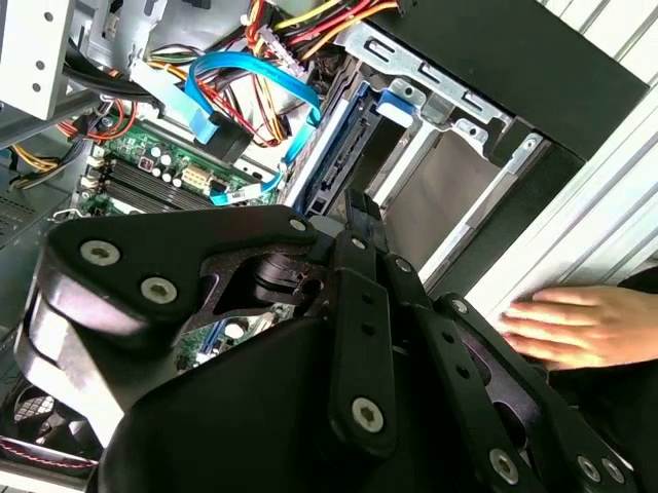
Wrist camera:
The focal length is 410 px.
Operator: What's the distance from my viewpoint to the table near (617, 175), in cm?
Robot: roughly 37 cm
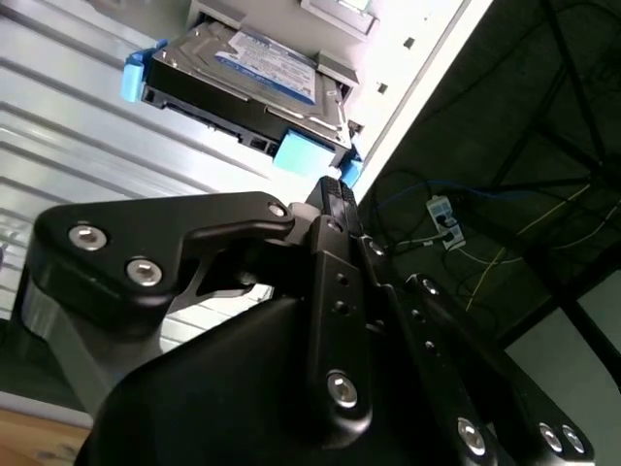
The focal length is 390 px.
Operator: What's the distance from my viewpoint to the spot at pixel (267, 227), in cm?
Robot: roughly 11 cm
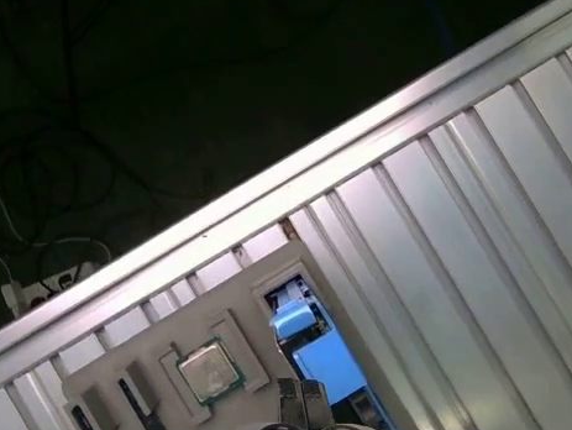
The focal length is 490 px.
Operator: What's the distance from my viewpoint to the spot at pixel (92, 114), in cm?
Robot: roughly 120 cm
